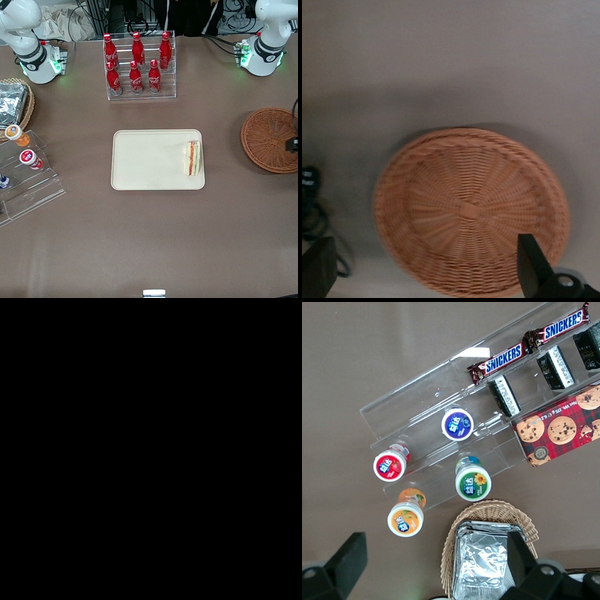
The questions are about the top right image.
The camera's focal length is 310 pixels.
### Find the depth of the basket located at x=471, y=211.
Looks like 0.504 m.

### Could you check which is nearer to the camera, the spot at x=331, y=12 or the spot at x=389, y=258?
the spot at x=331, y=12

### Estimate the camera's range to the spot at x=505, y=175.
0.470 m from the camera.

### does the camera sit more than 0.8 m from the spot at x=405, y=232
No.

